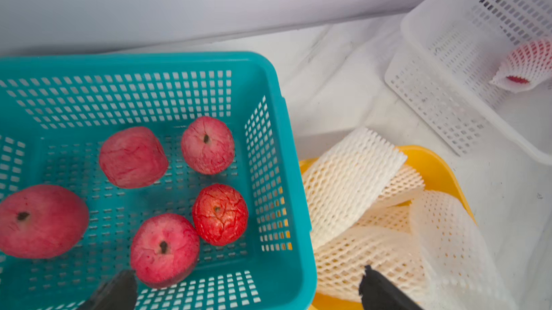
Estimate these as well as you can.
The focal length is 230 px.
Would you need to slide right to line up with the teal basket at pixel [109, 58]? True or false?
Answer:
False
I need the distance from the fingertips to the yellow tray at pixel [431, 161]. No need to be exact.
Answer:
33 cm
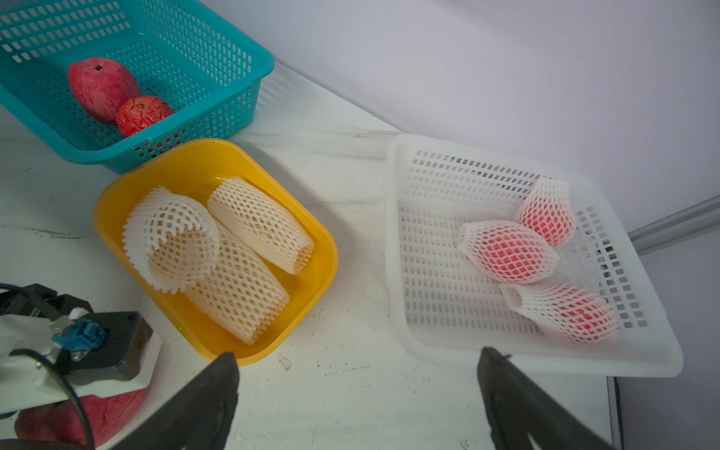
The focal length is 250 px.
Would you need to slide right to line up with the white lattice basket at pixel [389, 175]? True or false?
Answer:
True
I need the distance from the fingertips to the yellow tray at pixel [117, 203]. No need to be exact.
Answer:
32 cm
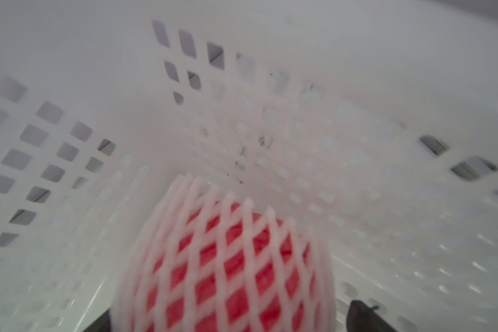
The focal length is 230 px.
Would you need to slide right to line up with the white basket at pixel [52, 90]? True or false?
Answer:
False
